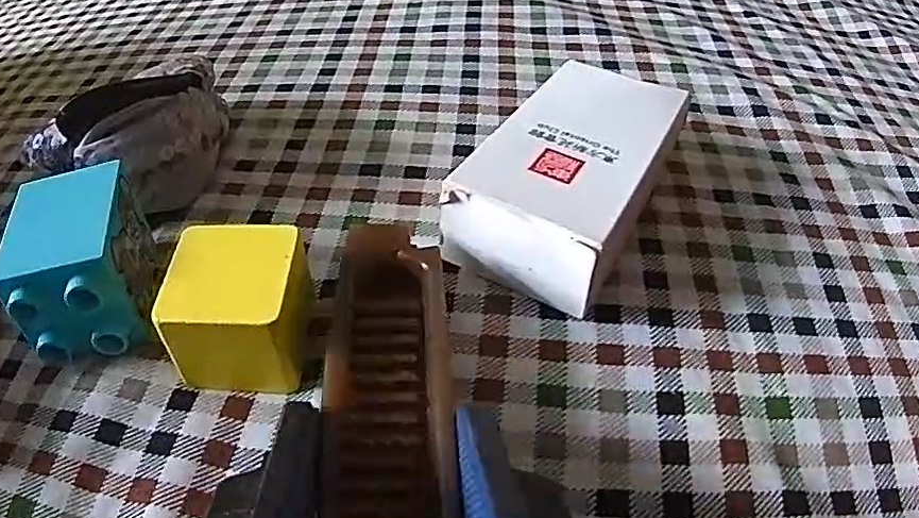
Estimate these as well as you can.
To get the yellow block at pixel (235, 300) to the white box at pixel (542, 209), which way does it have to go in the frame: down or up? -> up
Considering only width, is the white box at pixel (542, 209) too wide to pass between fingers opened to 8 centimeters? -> no
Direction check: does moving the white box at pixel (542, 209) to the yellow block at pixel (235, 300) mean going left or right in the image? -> left
